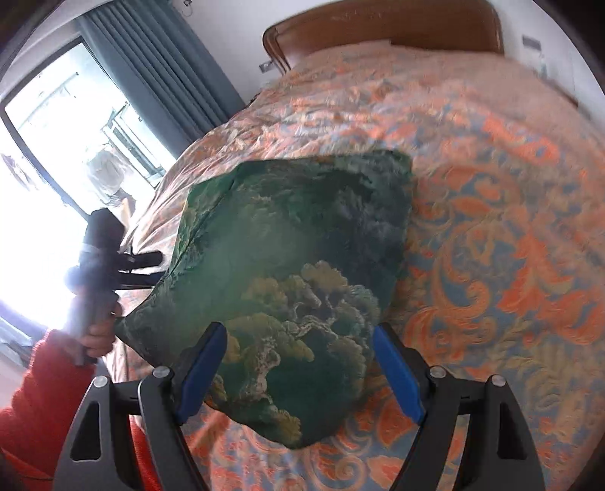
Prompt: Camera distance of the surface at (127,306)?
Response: 16.5 inches

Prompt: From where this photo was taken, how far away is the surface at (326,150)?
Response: 16.8 inches

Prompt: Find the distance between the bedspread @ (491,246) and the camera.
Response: 7.0 inches

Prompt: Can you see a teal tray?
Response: Nope

